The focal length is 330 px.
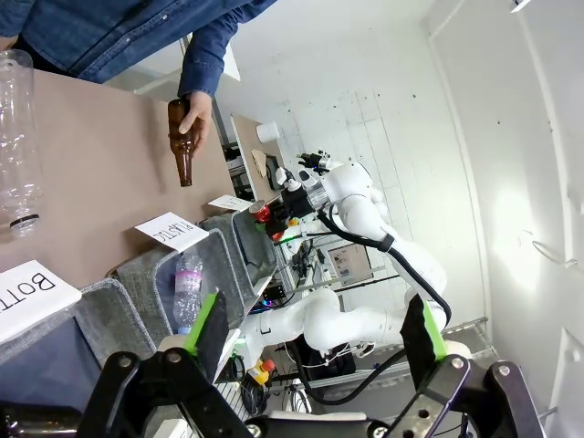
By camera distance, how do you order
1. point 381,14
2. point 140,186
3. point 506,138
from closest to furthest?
point 140,186
point 506,138
point 381,14

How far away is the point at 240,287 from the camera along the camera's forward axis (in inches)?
31.03

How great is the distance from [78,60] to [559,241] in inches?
109.95

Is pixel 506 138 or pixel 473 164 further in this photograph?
pixel 473 164

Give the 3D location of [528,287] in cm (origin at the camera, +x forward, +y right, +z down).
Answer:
(245.2, 217.3, 58.7)

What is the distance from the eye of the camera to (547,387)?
217.1 centimetres

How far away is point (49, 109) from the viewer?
0.41 m

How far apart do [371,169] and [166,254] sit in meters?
3.06

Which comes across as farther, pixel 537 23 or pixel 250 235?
pixel 537 23

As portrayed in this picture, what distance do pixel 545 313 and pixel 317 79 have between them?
123.14 inches

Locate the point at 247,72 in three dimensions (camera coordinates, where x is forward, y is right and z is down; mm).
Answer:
(3199, -462, -1583)

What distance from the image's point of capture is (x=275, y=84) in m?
3.21

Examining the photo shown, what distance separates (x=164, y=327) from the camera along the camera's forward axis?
17.83 inches

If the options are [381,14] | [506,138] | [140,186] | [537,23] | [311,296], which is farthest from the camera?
[381,14]

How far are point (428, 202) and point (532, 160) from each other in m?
1.41

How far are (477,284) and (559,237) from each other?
1.78 metres

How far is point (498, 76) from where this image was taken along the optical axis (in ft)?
6.73

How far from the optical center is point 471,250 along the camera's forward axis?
3.41 meters

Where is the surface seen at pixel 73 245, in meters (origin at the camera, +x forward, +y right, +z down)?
(0.419, -0.326, 0.031)

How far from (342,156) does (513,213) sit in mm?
1780

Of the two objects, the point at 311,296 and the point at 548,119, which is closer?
the point at 311,296

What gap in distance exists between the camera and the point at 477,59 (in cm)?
224.7

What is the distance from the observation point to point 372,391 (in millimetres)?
3551
